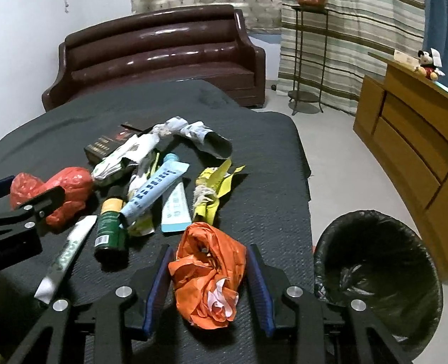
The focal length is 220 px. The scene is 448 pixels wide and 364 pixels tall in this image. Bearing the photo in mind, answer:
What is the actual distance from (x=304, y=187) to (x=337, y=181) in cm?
102.1

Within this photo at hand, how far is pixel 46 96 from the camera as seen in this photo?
117.0 centimetres

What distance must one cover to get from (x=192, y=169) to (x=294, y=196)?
100 mm

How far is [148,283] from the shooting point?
0.079 metres

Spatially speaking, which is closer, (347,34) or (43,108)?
(347,34)

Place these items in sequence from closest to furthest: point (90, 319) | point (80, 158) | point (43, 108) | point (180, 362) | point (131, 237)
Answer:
point (90, 319) < point (180, 362) < point (131, 237) < point (80, 158) < point (43, 108)

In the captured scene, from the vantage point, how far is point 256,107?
5.778ft

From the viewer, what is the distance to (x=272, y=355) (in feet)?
0.291

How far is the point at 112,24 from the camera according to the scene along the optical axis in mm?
1409

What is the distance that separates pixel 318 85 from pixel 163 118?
1.819 meters

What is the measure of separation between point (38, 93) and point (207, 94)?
1.918 metres

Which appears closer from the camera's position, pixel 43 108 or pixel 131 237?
pixel 131 237

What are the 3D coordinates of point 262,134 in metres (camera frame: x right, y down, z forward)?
(0.046, -0.057, 0.257)

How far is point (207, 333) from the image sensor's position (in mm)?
99

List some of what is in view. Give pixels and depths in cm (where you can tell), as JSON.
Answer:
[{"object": "green bottle", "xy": [111, 223], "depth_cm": 13.5}, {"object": "dark grey tablecloth", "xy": [263, 188], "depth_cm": 18.7}, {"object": "red plastic bag", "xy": [68, 188], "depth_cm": 14.9}, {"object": "yellow wrapper", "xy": [214, 191], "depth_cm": 15.7}, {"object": "black-lined trash bin", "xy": [384, 272]}, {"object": "dark box", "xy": [106, 144], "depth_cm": 23.0}]

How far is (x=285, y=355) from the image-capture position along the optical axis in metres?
0.088

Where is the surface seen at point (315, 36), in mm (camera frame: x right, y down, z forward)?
(775, -1218, 1404)

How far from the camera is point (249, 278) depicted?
0.340ft
